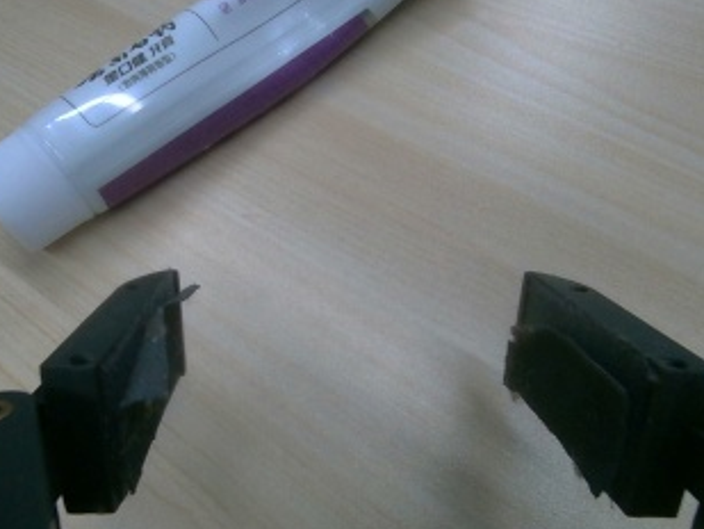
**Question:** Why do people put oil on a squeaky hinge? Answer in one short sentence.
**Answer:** Oil reduces the friction between the moving parts that causes the squeak.

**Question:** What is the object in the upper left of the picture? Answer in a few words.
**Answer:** A white and purple tube

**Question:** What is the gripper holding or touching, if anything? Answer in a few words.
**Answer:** Nothing

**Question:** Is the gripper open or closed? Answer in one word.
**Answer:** Open

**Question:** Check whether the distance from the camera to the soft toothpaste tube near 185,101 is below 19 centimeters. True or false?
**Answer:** true

